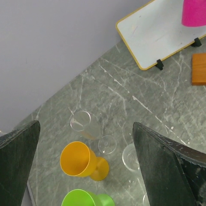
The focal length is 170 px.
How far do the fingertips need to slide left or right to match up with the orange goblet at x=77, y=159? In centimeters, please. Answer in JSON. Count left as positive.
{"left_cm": 3.1}
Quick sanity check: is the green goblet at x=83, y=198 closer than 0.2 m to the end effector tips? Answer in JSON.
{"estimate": false}
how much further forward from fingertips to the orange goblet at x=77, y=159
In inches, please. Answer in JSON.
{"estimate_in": 4.0}
